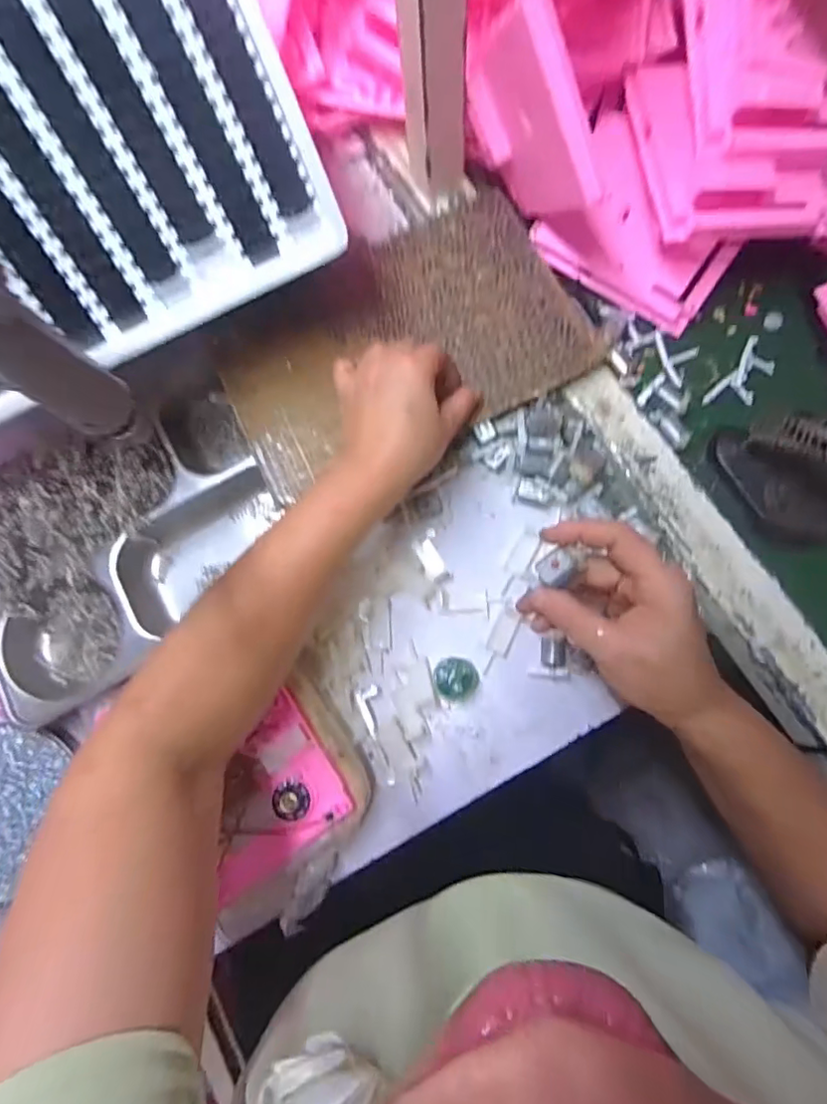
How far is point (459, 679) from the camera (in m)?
0.43
